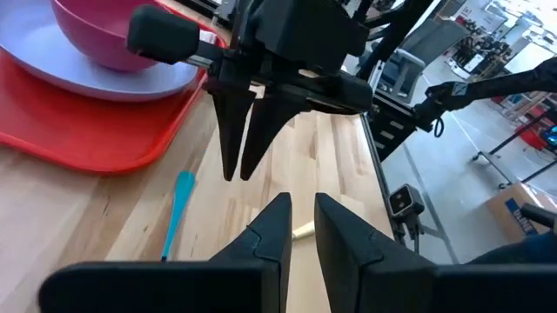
Is the surface at (468, 163) farther from the camera than the surface at (419, 296), or is it the other way around? -> the surface at (468, 163)
With the surface at (234, 54) as zero, what's the depth of the surface at (48, 150) in mm? -> approx. 61 millimetres
Looking at this photo, what's the depth of the surface at (230, 176) in mm? -> approx. 228 millimetres
Would you say the surface at (184, 76) is behind the surface at (129, 249), depth-wise, from the camera's view? -> yes
Tell me how far it is between the surface at (419, 296) and the surface at (230, 176). In mm, please. -> approx. 197 millimetres
If I drew a straight line from the surface at (129, 249) to the surface at (48, 150), how long would it be in mm? -> approx. 118 millimetres
Find the real distance, not the image one, between the surface at (184, 76) and the surface at (468, 163). In mm, please. -> approx. 4273 millimetres
